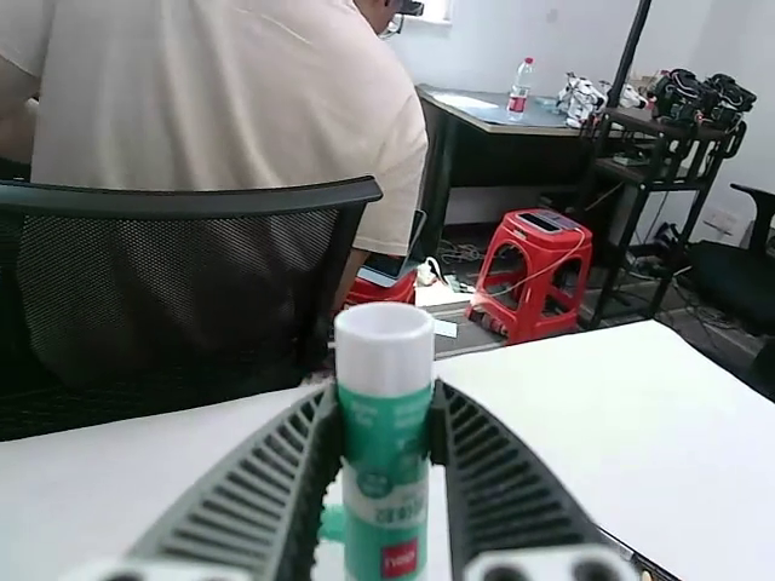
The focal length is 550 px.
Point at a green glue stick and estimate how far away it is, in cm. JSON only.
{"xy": [383, 338], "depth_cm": 11.0}
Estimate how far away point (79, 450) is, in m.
0.457
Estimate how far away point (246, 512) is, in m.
0.084
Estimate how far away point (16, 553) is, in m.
0.375
